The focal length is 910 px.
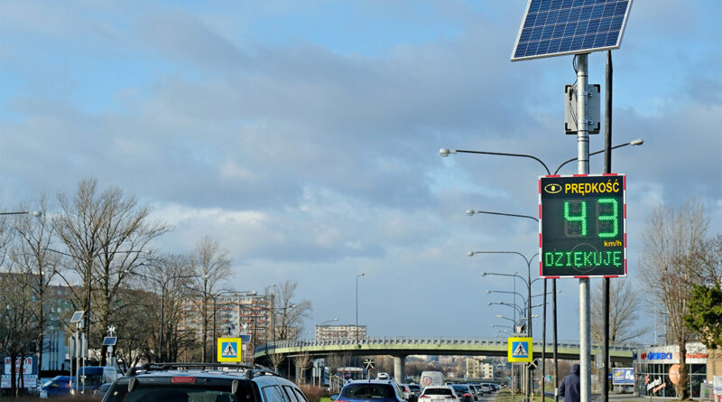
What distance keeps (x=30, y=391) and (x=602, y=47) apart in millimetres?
37454

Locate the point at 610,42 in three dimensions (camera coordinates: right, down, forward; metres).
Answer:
(3.90, -2.48, 14.20)

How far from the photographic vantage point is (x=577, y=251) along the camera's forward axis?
1332cm

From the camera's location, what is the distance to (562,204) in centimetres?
1346

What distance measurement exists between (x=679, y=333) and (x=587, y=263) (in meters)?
59.2

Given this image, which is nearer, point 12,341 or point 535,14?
point 535,14

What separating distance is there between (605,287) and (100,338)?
50643mm

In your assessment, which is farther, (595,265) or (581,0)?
(581,0)

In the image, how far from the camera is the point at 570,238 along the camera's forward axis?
43.9 ft

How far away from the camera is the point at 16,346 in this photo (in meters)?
58.7

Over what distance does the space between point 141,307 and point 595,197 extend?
62.9 m

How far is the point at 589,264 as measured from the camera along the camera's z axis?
1323cm

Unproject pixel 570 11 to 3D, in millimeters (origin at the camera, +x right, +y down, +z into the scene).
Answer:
(3572, -3226, 15469)

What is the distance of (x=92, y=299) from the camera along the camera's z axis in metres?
64.5

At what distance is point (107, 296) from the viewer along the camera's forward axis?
62.7 m

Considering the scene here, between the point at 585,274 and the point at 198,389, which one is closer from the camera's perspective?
the point at 198,389

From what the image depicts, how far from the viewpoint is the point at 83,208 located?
211 feet

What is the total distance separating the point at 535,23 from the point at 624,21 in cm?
163

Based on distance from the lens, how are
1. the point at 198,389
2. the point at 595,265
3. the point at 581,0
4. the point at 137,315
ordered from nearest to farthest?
the point at 198,389
the point at 595,265
the point at 581,0
the point at 137,315

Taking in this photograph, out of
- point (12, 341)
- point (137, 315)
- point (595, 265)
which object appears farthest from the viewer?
point (137, 315)

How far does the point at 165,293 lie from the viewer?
3036 inches

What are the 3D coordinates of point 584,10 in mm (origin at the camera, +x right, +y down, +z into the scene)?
(3746, -3194, 15242)

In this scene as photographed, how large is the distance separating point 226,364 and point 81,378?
36160 mm
